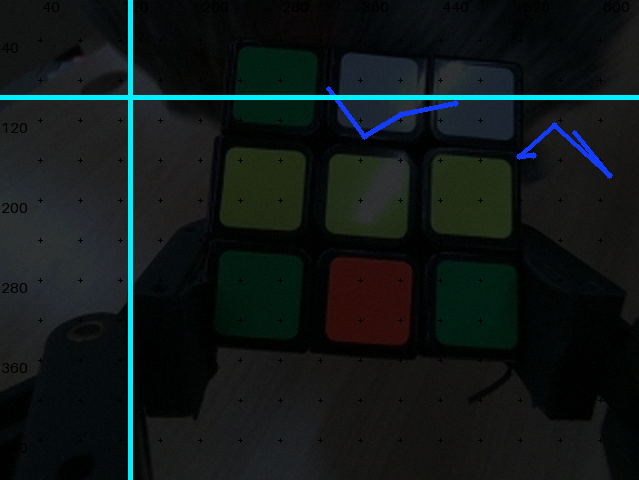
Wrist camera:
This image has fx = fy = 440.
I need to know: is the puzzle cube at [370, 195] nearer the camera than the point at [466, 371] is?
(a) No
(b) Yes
(b) Yes
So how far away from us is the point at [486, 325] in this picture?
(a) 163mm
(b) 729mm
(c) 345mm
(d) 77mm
(d) 77mm
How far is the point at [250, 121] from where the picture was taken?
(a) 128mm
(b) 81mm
(b) 81mm
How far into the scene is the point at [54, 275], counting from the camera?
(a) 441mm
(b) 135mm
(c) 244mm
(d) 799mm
(c) 244mm
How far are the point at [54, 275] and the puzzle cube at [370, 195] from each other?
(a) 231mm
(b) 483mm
(a) 231mm
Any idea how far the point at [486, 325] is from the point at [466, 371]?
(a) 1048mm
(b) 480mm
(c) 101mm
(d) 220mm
(c) 101mm
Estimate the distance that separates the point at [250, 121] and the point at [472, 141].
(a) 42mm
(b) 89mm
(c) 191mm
(a) 42mm
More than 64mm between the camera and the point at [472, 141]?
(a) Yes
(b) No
(a) Yes
